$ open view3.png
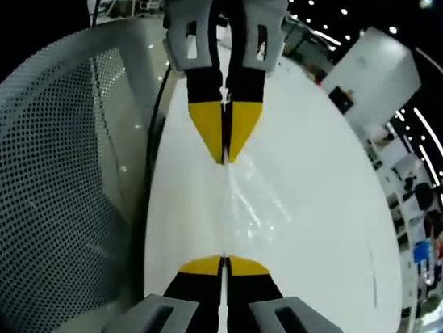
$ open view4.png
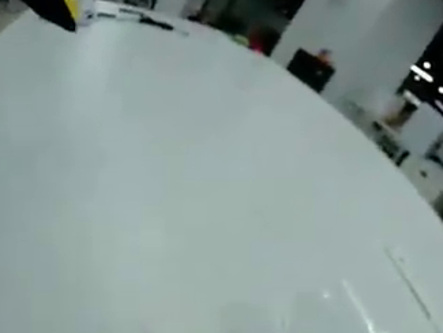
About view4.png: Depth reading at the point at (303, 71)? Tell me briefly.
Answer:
Depth: 2458 millimeters.
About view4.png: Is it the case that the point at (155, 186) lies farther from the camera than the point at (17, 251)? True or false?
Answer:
true
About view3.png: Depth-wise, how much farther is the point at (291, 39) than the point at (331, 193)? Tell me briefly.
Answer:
3599 millimeters.
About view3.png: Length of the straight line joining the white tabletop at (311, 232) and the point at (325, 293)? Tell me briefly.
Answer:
Approximately 124 millimeters.
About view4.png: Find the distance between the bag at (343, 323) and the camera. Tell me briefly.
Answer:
213 millimeters from the camera.
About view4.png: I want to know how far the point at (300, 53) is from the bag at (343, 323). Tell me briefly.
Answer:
Close to 2623 millimeters.
